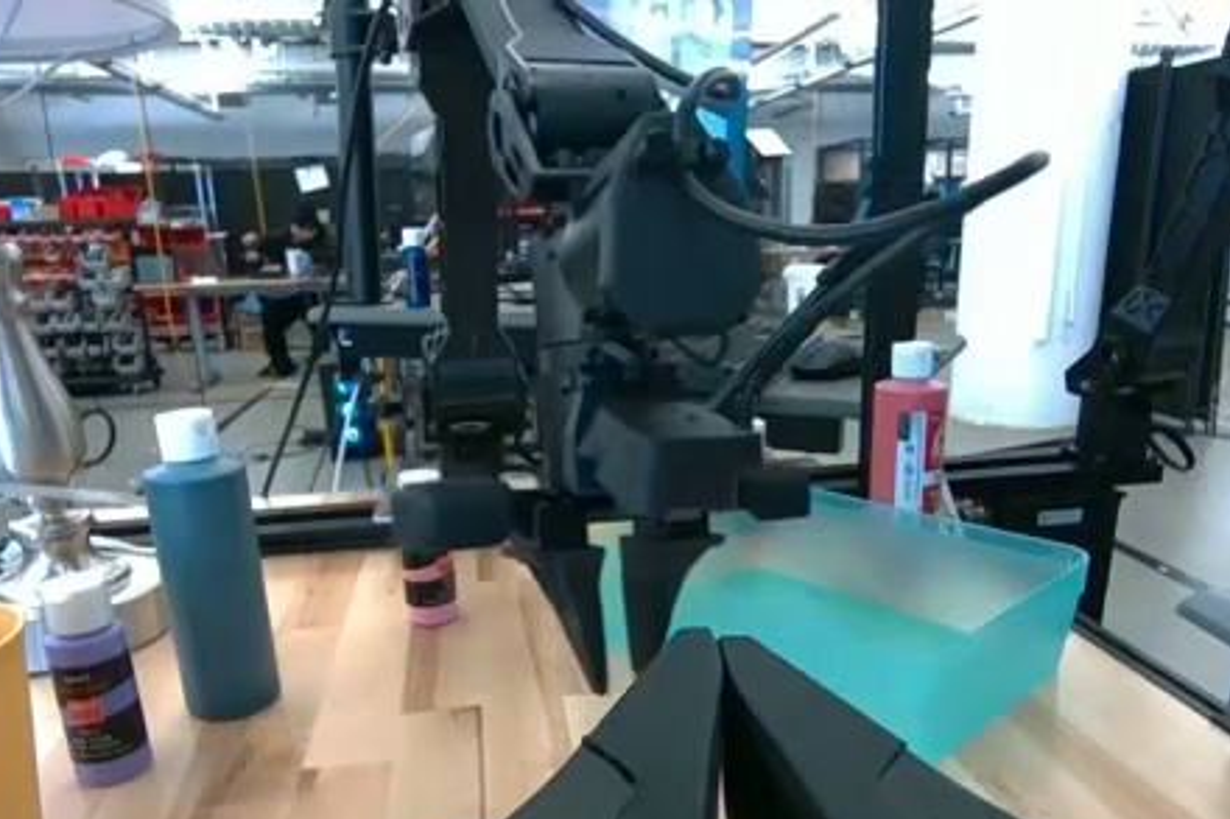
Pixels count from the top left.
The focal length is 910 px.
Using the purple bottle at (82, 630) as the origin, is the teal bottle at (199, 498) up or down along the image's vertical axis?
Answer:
up
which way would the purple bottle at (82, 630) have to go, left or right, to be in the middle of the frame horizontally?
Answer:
right
